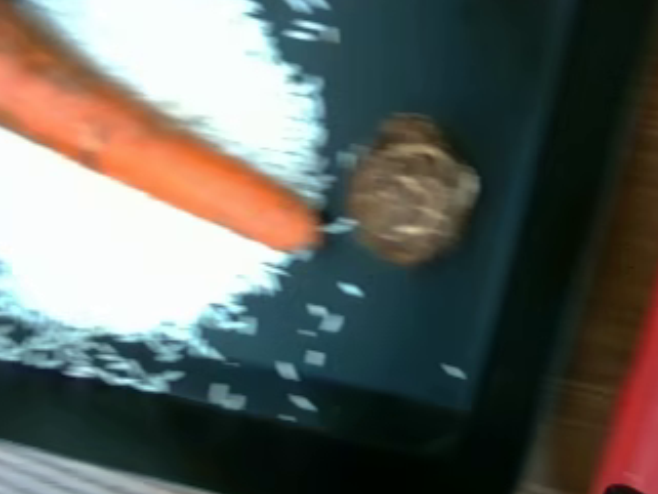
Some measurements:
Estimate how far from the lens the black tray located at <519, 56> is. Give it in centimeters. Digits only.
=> 20.7
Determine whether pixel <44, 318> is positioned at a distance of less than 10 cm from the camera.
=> no
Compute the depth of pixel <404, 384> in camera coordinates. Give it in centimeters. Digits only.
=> 22.1
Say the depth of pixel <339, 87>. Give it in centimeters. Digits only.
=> 20.9
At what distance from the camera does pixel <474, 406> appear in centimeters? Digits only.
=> 21.9
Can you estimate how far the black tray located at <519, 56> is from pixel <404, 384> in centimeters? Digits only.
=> 10.8
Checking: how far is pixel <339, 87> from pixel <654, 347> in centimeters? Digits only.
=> 12.8
